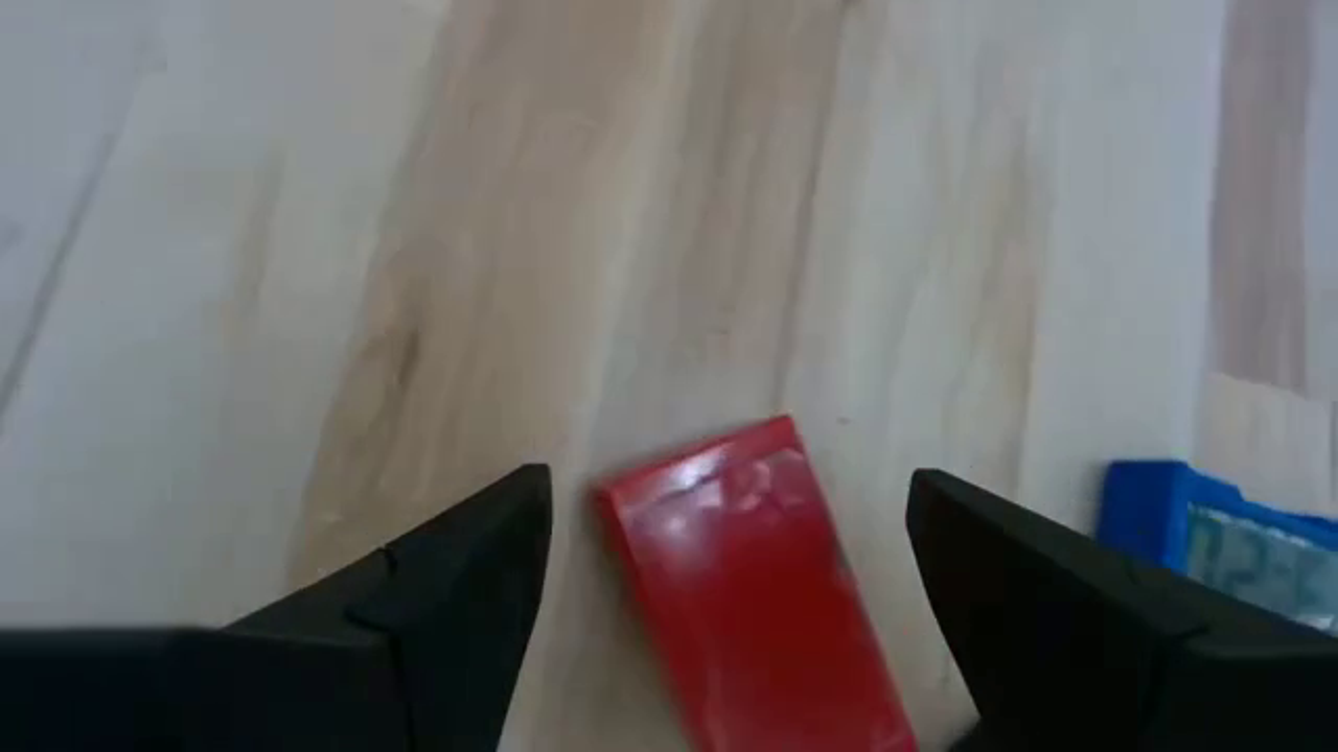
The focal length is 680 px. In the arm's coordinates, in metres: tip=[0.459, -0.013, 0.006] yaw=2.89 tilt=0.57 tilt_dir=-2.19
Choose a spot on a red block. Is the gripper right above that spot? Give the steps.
Red block: pixel (747, 575)
Spot straight below the gripper: (729, 494)
Gap right in the image ≈ 0.003 m
Gap up in the image ≈ -0.014 m
Image right, in the arm's axes = (cos(yaw), sin(yaw)) = (cos(2.89), sin(2.89)) = (-0.969, 0.249)
Image up, in the arm's axes = (-sin(yaw), cos(yaw)) = (-0.249, -0.969)
Move = gap right × image right + gap up × image up = 0.003 × (-0.969, 0.249) + (-0.014) × (-0.249, -0.969) = (0.001, 0.014) m
Goal = tip + move = (0.459, -0.013) + (0.001, 0.014) = (0.460, 0.001) m
Distance to move = √(0.001² + 0.014²) = 0.014 m
Lined up (within 0.02 m)? 0.014 < 0.02, so yes
